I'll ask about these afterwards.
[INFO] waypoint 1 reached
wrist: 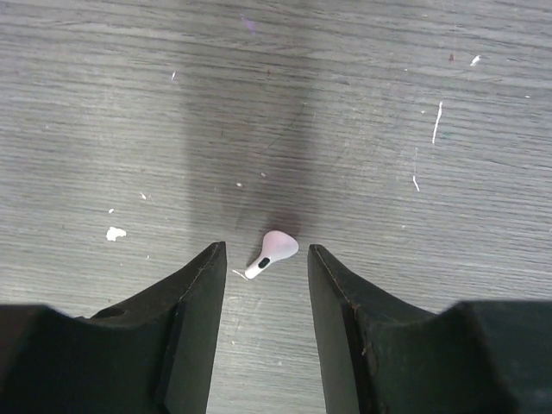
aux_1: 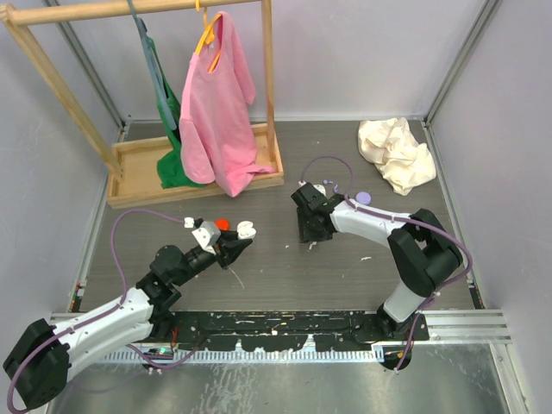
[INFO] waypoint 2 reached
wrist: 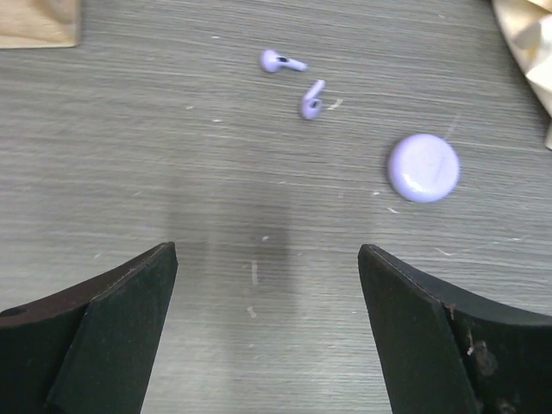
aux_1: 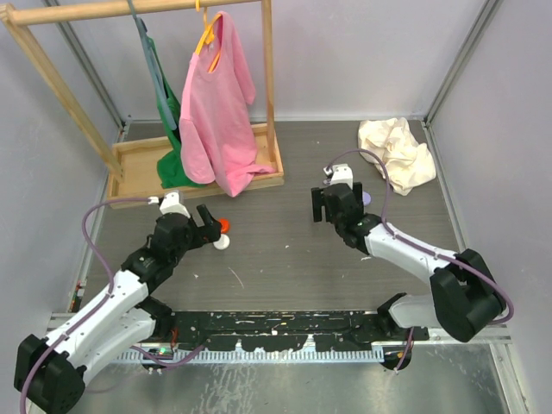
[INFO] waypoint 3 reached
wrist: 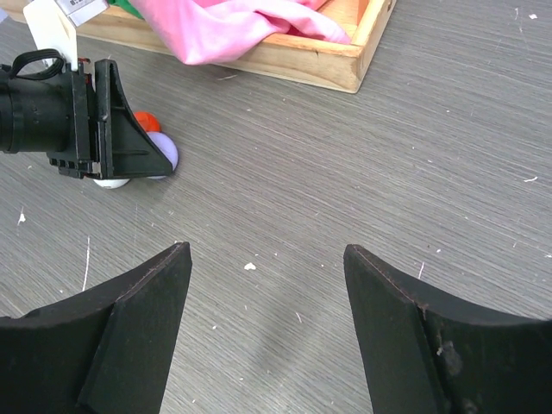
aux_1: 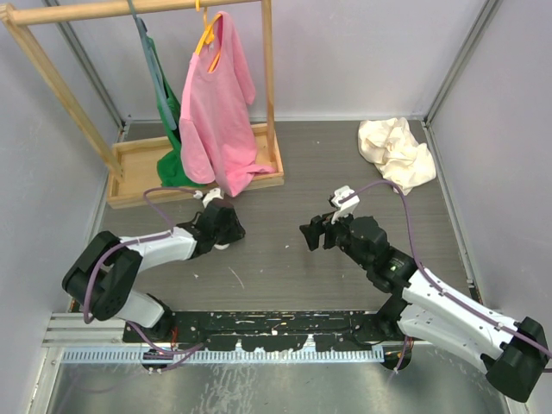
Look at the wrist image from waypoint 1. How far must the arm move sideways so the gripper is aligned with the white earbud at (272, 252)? 0.3 cm right
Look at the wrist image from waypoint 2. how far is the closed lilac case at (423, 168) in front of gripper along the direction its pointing 8.8 cm
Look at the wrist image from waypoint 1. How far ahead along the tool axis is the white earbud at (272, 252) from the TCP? 0.6 cm
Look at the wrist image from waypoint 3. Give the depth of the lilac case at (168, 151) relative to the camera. 36.2 cm
